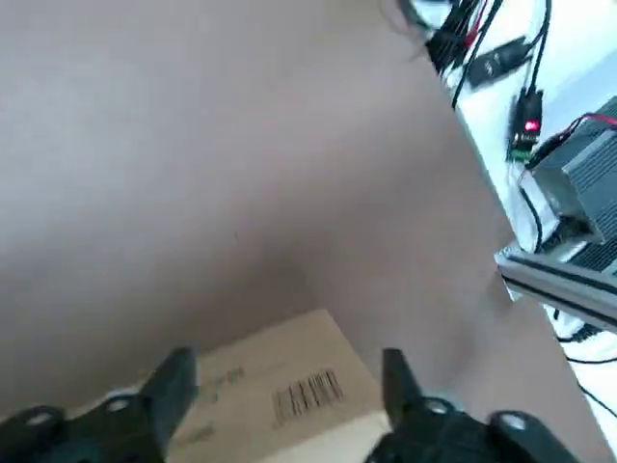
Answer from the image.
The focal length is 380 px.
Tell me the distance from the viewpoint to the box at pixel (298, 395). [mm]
It's about 302 millimetres away.
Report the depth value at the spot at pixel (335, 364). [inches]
Roughly 12.9 inches from the viewpoint.
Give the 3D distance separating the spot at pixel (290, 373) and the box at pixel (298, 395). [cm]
The distance is about 3.6 centimetres.
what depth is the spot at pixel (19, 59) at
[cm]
Around 35.6 centimetres.
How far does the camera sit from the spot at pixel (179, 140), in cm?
Looks like 39.4 centimetres.
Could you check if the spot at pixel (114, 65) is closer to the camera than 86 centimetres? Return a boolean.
True
